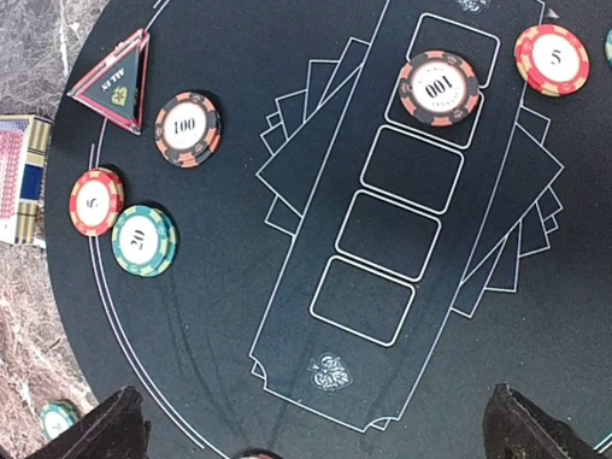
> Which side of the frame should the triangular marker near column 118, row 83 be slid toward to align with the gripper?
Right
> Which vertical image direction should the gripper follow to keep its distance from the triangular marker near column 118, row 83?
Down
